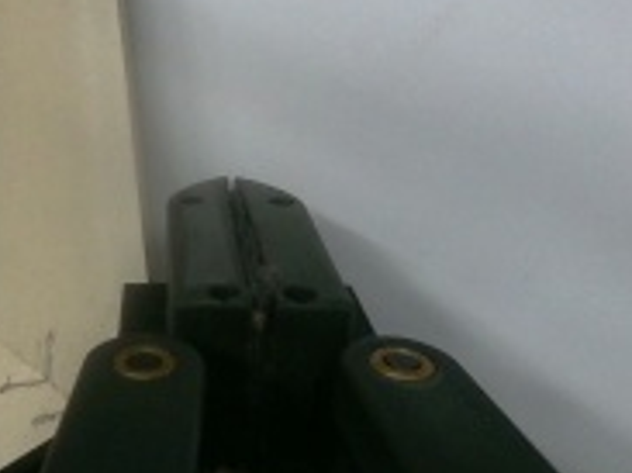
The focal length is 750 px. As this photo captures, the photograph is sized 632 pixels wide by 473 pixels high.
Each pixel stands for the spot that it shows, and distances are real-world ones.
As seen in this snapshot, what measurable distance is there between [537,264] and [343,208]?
0.029 metres

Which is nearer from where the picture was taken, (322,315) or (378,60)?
(322,315)

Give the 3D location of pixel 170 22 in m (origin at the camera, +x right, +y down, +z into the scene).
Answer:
(-0.026, -0.039, 0.132)

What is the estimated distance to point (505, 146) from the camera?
0.418 feet

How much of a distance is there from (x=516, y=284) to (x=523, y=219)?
0.035 feet

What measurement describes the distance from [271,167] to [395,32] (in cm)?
3.4

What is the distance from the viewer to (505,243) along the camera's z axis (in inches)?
4.76

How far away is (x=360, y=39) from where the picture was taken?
0.133 m

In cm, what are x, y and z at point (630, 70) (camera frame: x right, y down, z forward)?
(5.0, -2.7, 13.4)

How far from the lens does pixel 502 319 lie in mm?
117

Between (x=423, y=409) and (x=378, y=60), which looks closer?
(x=423, y=409)

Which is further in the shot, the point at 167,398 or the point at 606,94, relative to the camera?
the point at 606,94

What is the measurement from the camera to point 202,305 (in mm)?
75

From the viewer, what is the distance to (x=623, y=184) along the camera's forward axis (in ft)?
0.414

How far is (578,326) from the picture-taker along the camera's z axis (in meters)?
0.117

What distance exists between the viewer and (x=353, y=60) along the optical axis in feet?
0.432

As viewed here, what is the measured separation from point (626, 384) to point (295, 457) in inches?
2.18

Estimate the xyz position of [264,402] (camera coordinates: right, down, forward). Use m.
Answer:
(-0.006, 0.017, 0.078)

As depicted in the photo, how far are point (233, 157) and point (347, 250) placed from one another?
23 millimetres

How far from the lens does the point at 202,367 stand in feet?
0.229

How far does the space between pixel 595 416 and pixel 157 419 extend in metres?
0.071
